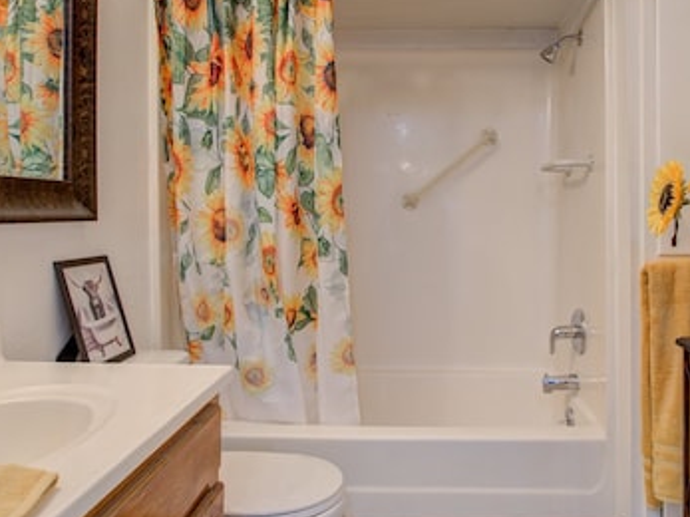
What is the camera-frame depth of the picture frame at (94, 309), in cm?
130.9
